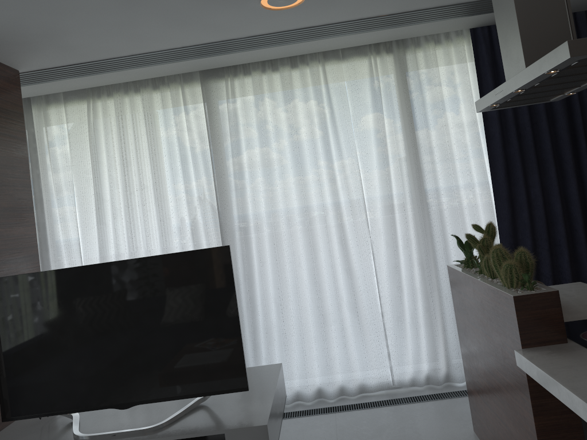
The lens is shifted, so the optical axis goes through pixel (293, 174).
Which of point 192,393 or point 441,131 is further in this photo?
point 441,131

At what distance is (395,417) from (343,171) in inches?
66.9

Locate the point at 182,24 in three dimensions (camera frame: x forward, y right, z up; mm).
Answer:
(2898, -635, 858)

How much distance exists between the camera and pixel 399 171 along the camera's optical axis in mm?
3765

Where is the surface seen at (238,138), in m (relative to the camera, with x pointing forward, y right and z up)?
(3.83, -0.41, 0.27)

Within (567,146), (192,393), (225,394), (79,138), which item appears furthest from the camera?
(79,138)

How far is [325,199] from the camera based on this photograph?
3.79m

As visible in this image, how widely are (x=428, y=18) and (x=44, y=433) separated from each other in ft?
10.7

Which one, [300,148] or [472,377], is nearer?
[472,377]

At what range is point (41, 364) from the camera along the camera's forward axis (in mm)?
2492

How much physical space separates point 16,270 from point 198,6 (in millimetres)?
1835

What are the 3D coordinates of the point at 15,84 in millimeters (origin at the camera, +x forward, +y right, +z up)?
(3194, -1756, 570)

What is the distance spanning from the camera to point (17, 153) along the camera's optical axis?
10.2 ft

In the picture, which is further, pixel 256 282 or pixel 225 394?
pixel 256 282

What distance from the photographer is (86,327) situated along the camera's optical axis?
249cm

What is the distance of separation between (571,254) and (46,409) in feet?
11.4

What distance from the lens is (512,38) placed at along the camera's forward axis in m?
2.40

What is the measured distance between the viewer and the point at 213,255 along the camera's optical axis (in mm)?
2479

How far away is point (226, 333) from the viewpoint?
8.05 feet

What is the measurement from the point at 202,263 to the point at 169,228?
4.87 ft

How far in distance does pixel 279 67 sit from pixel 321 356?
2.19m

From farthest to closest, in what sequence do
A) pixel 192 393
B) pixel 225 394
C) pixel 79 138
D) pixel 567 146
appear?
pixel 79 138
pixel 567 146
pixel 225 394
pixel 192 393

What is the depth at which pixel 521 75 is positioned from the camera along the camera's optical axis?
214 cm
